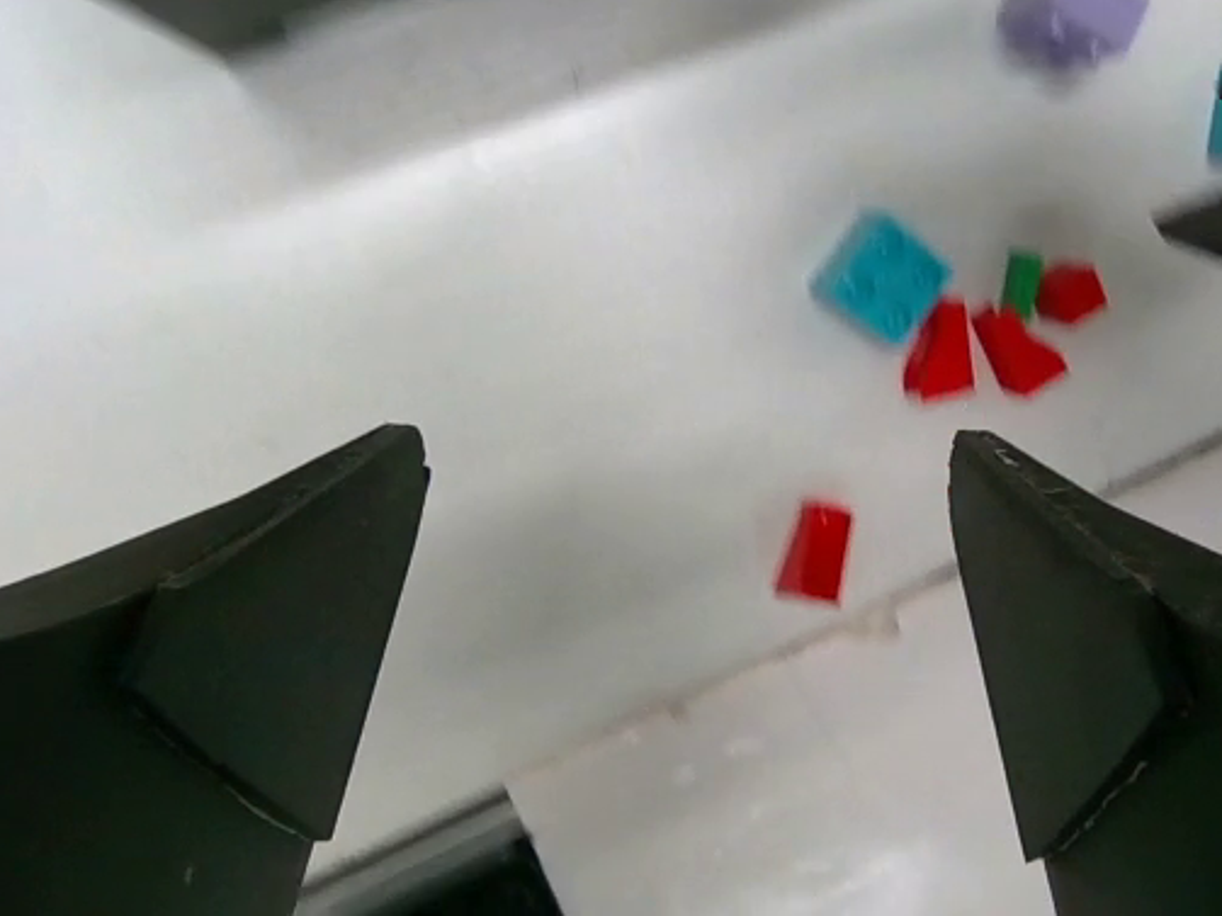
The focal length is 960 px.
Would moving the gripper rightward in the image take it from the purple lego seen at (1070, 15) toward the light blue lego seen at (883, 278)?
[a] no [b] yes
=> a
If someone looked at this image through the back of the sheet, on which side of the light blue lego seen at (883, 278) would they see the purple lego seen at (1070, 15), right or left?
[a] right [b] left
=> b
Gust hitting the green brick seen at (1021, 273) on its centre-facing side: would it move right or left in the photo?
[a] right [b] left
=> a
